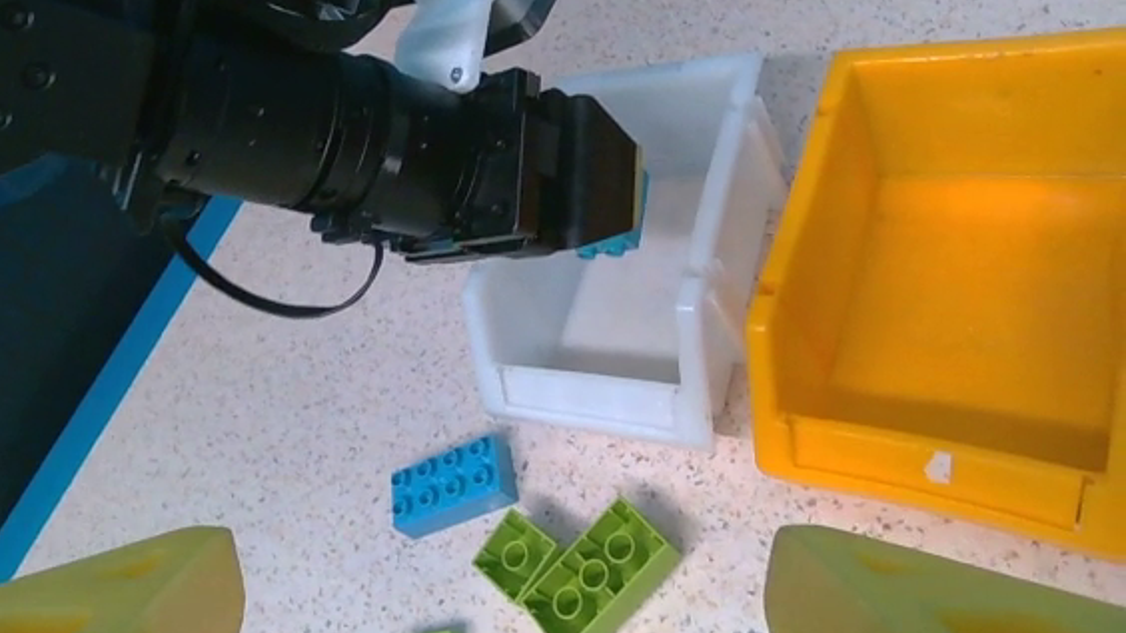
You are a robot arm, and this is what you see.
> If you covered the half of the photo that doesn't show the yellow bin located at (937, 316), which half would stay visible, right or left?
Right.
> If this photo were flipped left-to-right, on which side would the yellow bin located at (937, 316) appear, left or right?
Left.
